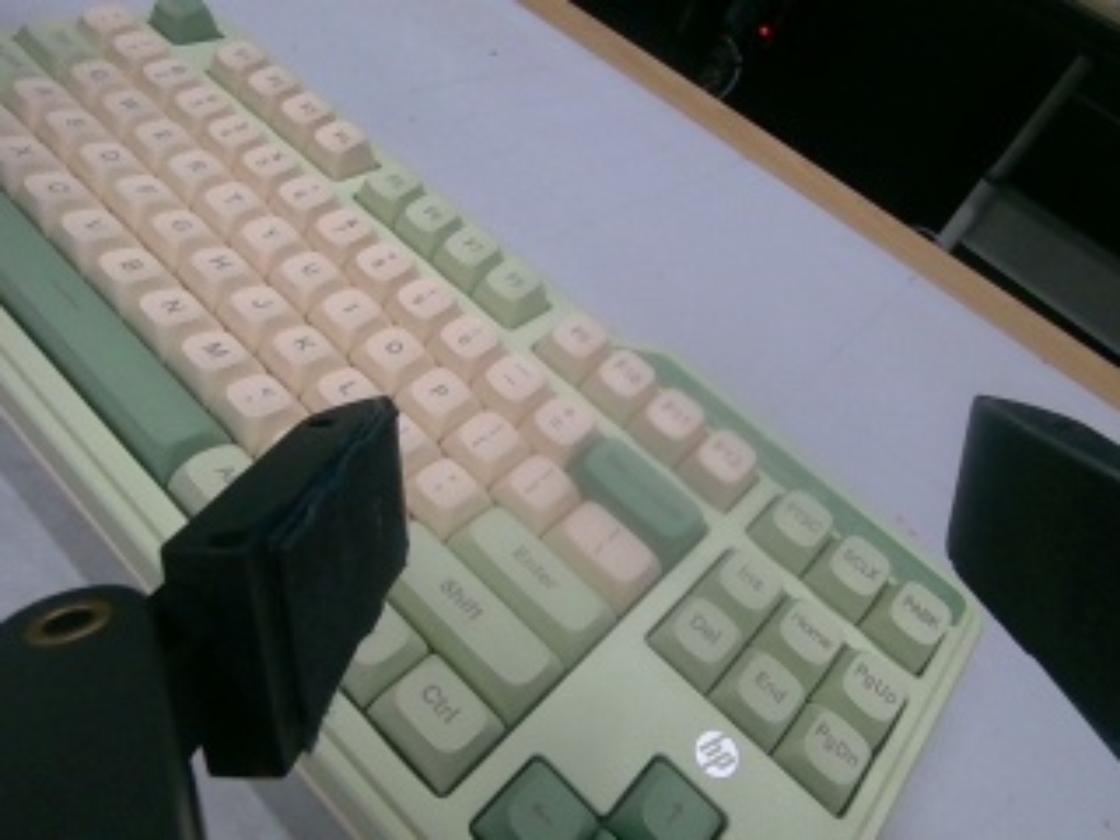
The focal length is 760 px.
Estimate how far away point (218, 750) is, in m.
0.068
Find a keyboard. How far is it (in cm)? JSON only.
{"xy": [659, 663], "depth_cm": 17.8}
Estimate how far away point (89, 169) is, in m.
0.223
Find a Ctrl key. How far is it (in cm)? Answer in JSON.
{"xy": [432, 715], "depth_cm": 15.0}
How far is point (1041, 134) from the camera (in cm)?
141.6
